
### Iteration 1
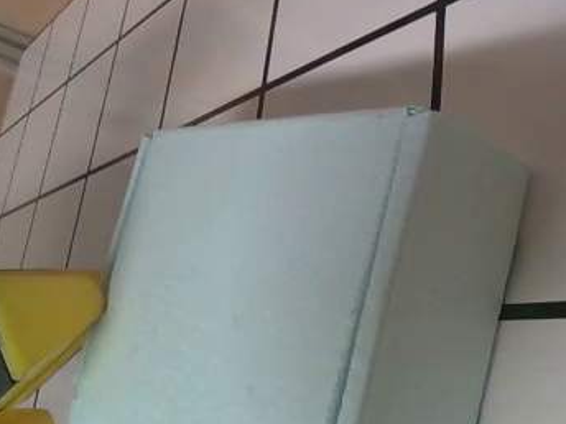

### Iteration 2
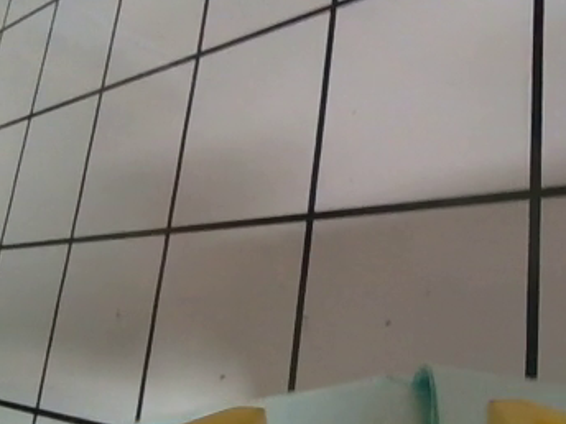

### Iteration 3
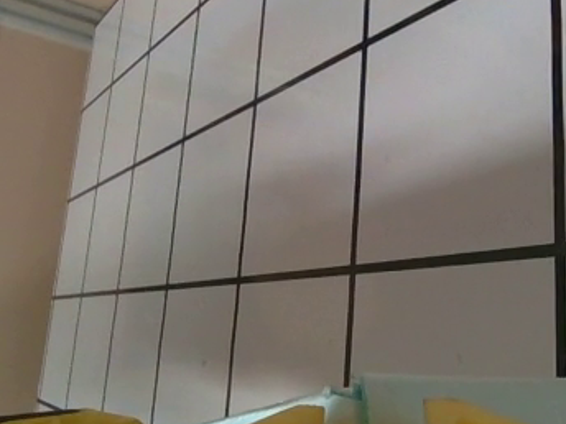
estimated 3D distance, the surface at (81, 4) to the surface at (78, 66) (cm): 7.3
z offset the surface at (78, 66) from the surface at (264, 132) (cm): 44.9
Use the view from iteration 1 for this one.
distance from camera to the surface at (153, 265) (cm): 22.3
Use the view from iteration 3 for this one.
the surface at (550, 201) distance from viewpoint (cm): 18.6
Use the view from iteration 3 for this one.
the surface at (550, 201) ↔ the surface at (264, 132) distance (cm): 19.5
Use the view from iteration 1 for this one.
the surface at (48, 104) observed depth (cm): 57.8
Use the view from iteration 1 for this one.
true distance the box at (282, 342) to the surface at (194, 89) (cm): 21.2
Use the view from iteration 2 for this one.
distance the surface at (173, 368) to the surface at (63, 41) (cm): 29.6
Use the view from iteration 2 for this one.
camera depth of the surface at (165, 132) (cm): 37.2
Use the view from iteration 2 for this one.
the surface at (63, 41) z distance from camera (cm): 50.2
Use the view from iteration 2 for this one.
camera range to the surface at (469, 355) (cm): 20.7
